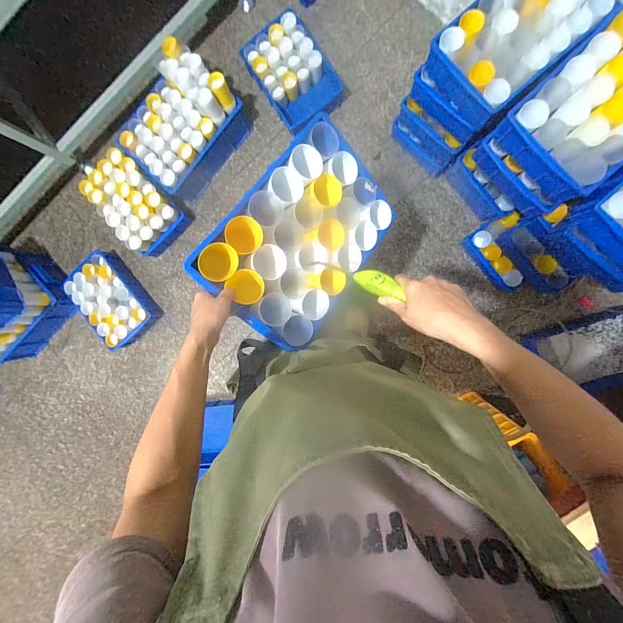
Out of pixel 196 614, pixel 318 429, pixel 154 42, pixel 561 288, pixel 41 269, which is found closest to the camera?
pixel 196 614

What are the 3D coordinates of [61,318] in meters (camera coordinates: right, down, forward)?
(-1.217, 0.034, 1.391)

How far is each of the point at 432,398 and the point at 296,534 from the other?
195 millimetres

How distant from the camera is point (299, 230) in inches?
21.59

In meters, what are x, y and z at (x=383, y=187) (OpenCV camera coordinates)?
(0.308, -0.525, 1.215)

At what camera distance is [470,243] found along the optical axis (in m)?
1.167

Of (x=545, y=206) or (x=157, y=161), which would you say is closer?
(x=545, y=206)

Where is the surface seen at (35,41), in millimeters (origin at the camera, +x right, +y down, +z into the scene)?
(-937, -916, 970)

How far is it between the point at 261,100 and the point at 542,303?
1.420m

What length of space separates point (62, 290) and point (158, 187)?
0.689m

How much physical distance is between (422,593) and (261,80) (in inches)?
58.74

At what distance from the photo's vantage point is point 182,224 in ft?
4.241

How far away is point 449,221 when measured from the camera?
1.196m

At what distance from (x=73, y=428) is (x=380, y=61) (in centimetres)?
220.4

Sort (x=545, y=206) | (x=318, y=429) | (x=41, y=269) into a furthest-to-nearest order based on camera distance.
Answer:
1. (x=41, y=269)
2. (x=545, y=206)
3. (x=318, y=429)

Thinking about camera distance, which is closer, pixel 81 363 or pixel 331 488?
pixel 331 488

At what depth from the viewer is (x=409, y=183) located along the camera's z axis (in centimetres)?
119.6

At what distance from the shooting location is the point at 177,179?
3.845 feet

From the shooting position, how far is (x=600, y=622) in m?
0.139

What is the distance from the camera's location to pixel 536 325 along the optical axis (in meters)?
1.167

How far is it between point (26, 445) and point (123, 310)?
2.987 feet

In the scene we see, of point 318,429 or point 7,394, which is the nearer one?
point 318,429

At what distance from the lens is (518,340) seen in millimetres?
1206
